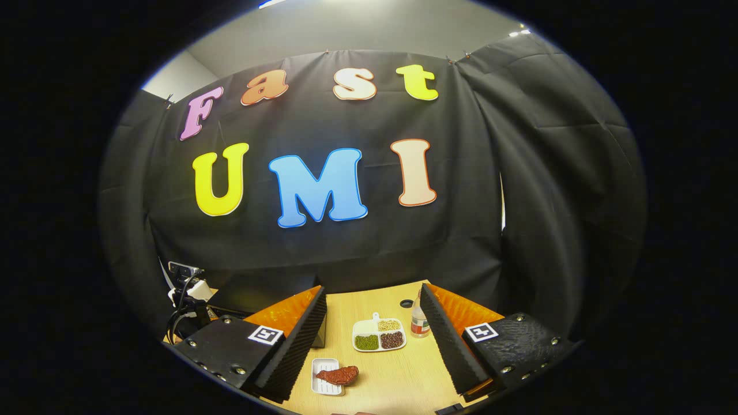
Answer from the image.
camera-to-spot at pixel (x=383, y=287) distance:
71.6 centimetres.
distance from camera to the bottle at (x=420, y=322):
38.2 centimetres.
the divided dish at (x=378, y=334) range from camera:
42.7 centimetres.
